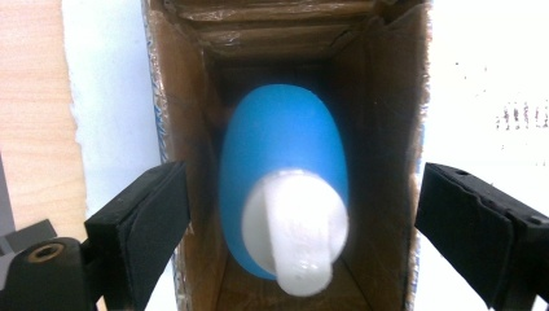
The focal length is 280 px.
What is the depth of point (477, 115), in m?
0.289
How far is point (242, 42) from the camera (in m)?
0.172
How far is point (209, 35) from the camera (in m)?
0.153
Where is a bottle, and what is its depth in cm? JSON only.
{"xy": [282, 174], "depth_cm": 8.9}
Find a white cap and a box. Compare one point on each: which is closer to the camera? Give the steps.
White cap: pixel (294, 217), depth ≈ 8.0 cm
Box: pixel (339, 48), depth ≈ 19.2 cm
Comparison: 8.0 < 19.2
Closer: white cap
